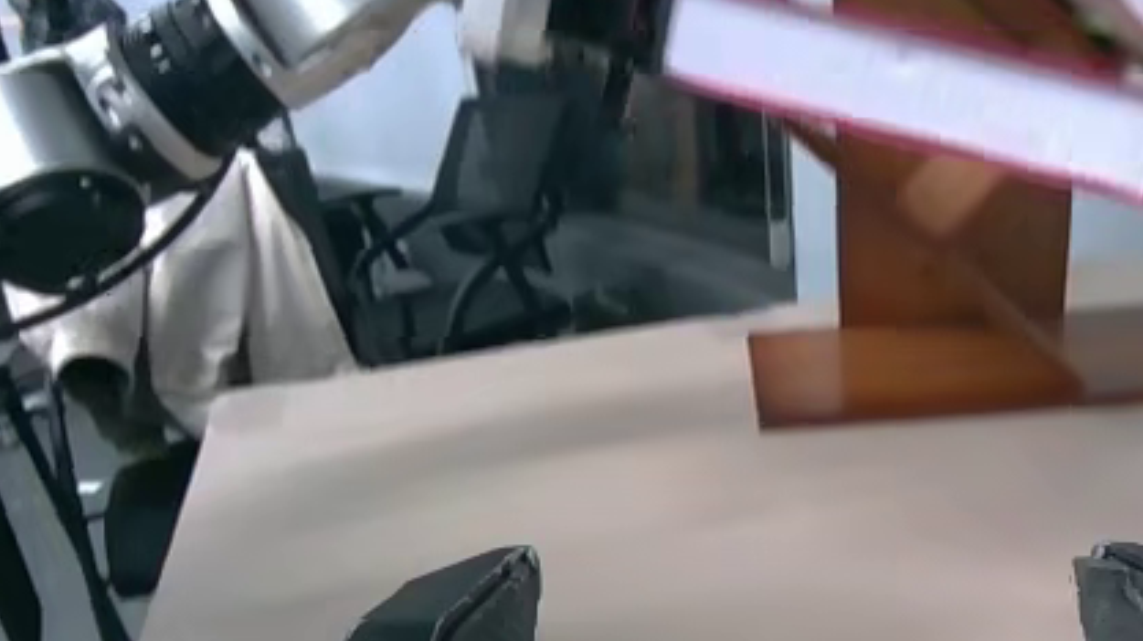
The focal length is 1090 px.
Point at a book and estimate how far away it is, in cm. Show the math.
Location: (1059, 124)
Edge pixels: (907, 145), (936, 31)
Span in the image = √((936 − 907)² + (145 − 31)²) = 118 px
Actual span ≈ 4.0 cm
Distance from the camera = focal length × actual span ÷ span in the image = 1090 × 4.0 ÷ 118 = 36.9 cm
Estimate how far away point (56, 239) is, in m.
0.440
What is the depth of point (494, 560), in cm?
9.8
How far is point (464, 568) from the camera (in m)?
0.096
